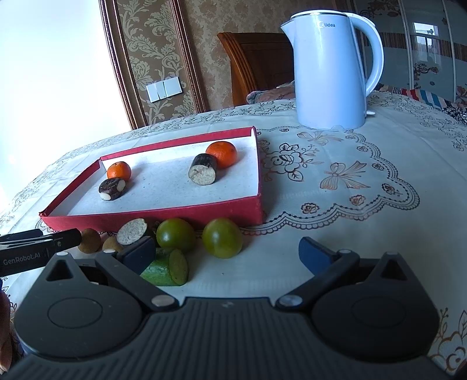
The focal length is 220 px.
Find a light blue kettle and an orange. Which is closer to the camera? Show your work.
Light blue kettle: pixel (333, 90), depth ≈ 33.2 cm
Orange: pixel (224, 150), depth ≈ 29.0 cm
Comparison: 29.0 < 33.2
Answer: orange
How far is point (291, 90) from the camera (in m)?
1.094
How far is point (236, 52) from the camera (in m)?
1.090
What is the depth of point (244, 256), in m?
0.173
